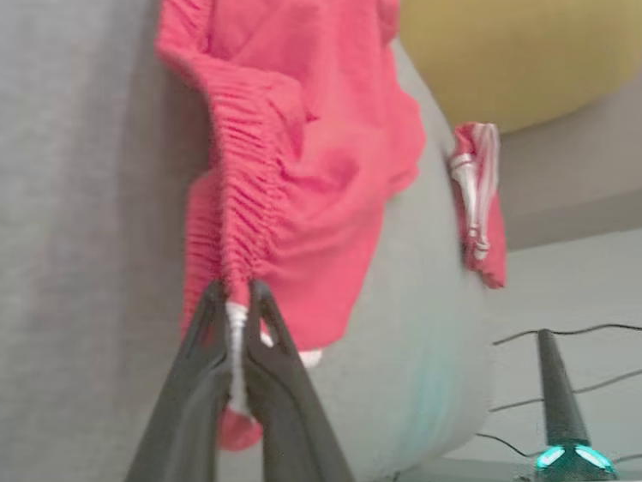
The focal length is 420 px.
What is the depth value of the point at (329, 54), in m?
~0.163 m
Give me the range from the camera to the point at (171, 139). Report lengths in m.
~0.159 m
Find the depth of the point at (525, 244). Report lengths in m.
~1.117 m
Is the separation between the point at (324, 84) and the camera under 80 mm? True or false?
False
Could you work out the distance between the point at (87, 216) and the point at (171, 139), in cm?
~5.0 cm
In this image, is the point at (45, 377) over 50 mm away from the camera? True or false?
True
